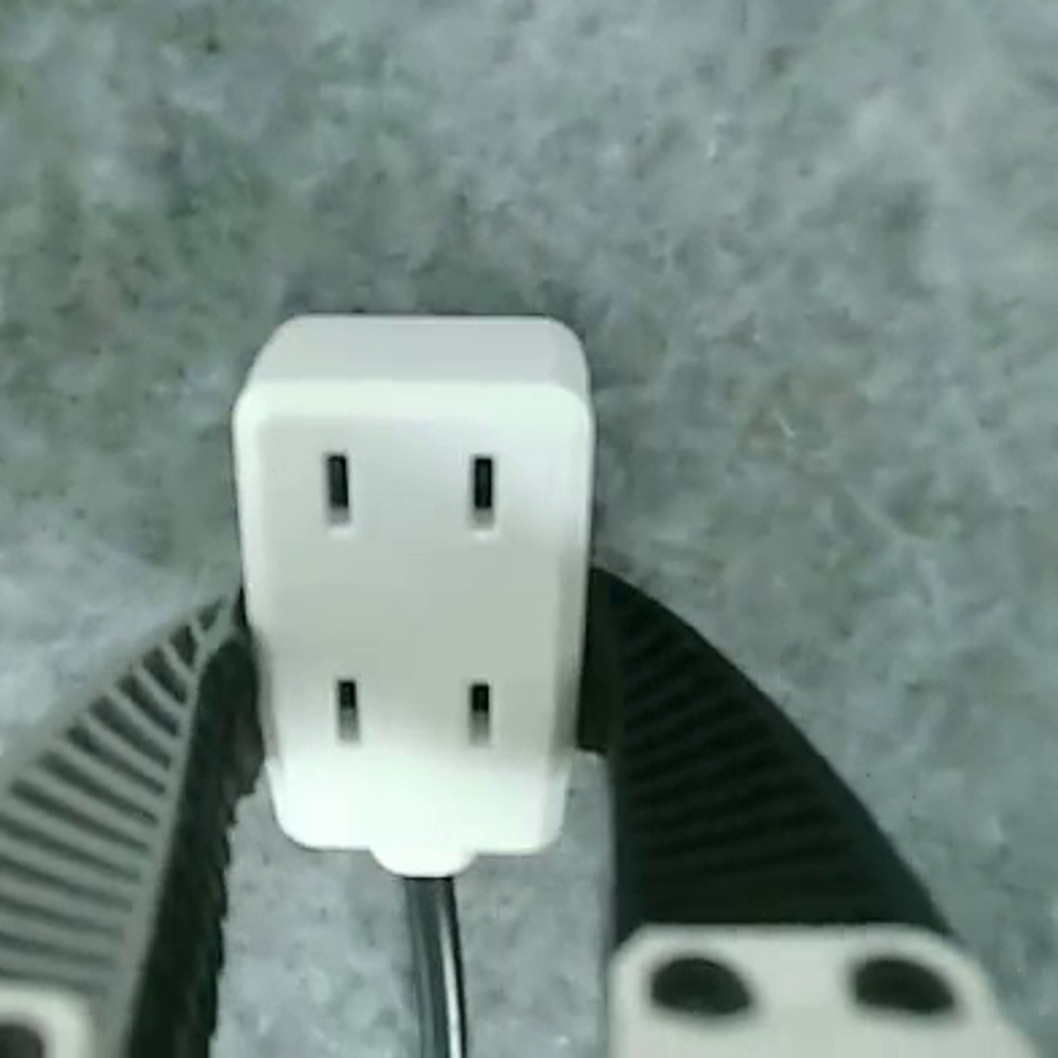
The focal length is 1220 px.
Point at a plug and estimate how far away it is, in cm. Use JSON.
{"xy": [414, 449], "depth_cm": 10.1}
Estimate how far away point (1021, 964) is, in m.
0.14
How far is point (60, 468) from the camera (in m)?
0.13
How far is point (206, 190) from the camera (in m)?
0.12
